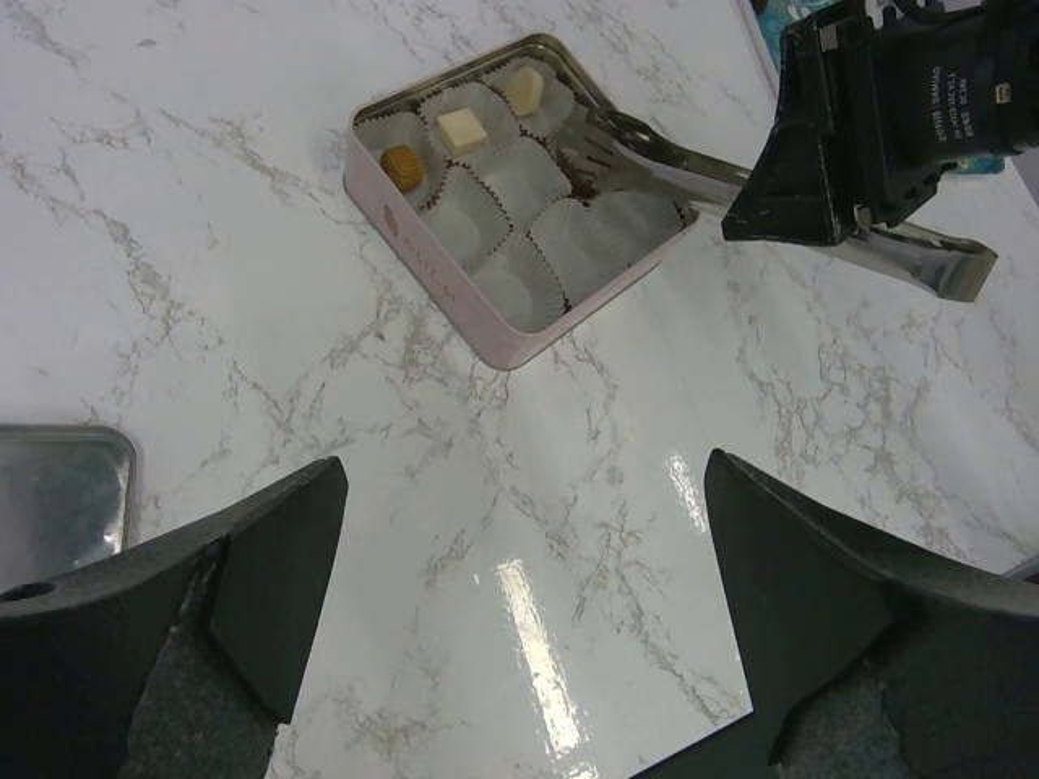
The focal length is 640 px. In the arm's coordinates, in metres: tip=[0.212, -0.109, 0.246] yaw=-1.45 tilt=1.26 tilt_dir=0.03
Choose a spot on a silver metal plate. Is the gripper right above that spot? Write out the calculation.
Silver metal plate: at (67, 477)
Spot straight below the gripper: (405, 566)
Offset right in the image ≈ -0.175 m
Offset up in the image ≈ 0.037 m
Image right, in the arm's axes = (cos(yaw), sin(yaw)) = (cos(-1.45), sin(-1.45)) = (0.121, -0.993)
Image up, in the arm's axes = (-sin(yaw), cos(yaw)) = (0.993, 0.121)
Move = offset right × image right + offset up × image up = -0.175 × (0.121, -0.993) + 0.037 × (0.993, 0.121) = (0.016, 0.178) m
Goal = tip + move = (0.212, -0.109) + (0.016, 0.178) = (0.228, 0.069) m
Length of the move = √(0.016² + 0.178²) = 0.179 m
Lined up (within 0.02 m)? 0.179 ≥ 0.02, so no
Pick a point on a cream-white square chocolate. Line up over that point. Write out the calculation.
Cream-white square chocolate: at (460, 129)
Spot straight below the gripper: (405, 566)
Offset right in the image ≈ 0.014 m
Offset up in the image ≈ 0.292 m
Image right, in the arm's axes = (cos(yaw), sin(yaw)) = (cos(-1.45), sin(-1.45)) = (0.121, -0.993)
Image up, in the arm's axes = (-sin(yaw), cos(yaw)) = (0.993, 0.121)
Move = offset right × image right + offset up × image up = 0.014 × (0.121, -0.993) + 0.292 × (0.993, 0.121) = (0.292, 0.021) m
Goal = tip + move = (0.212, -0.109) + (0.292, 0.021) = (0.504, -0.088) m
Length of the move = √(0.292² + 0.021²) = 0.293 m
Lined up to begin with (within 0.02 m)? 0.293 ≥ 0.02, so no
